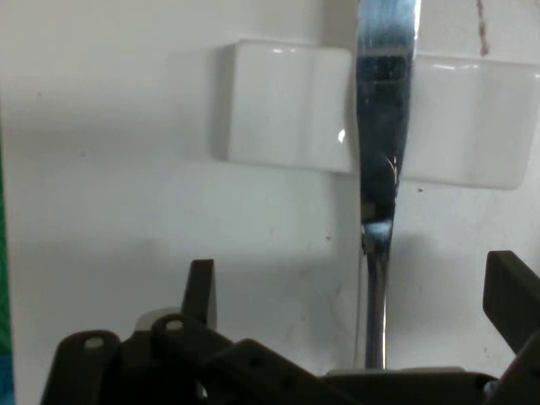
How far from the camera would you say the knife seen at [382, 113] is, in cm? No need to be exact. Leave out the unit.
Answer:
21
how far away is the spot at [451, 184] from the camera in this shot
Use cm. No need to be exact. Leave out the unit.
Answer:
22
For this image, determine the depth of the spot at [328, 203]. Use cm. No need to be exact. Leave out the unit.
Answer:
23
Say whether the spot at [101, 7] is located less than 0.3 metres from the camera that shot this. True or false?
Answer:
true
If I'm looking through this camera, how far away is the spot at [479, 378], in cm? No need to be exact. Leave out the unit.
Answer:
12
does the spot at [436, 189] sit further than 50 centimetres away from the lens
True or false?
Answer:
false
